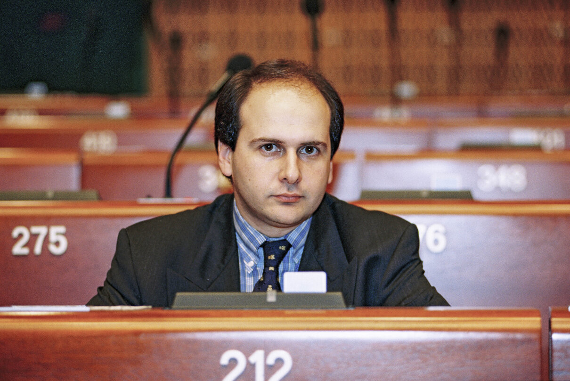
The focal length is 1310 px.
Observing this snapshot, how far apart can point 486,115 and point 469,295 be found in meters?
6.34

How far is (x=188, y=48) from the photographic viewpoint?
14805mm

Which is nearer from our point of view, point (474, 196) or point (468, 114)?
point (474, 196)

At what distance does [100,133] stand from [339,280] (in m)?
4.53

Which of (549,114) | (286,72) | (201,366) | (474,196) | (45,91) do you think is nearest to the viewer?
(201,366)

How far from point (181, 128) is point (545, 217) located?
399cm

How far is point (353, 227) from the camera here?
10.4 feet

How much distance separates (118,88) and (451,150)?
1023 centimetres

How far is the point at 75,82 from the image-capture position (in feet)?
51.0

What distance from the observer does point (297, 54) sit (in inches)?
580

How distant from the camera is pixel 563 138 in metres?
7.20

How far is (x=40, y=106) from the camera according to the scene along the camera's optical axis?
10.5m

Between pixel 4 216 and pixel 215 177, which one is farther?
pixel 215 177

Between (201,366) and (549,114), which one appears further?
(549,114)

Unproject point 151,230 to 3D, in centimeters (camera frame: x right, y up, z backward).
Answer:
(-33, -10, -319)

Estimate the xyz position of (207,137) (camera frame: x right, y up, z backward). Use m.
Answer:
(-0.42, 0.29, -7.15)

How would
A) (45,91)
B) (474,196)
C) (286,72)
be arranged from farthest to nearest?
(45,91) → (474,196) → (286,72)

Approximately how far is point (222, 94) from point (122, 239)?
466mm

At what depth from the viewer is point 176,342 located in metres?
1.57

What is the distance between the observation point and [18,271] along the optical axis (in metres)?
3.52

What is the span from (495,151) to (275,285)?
7.90 ft

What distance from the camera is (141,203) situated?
3748 mm

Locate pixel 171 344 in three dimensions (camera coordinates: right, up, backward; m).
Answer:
(-0.14, -0.18, -1.57)
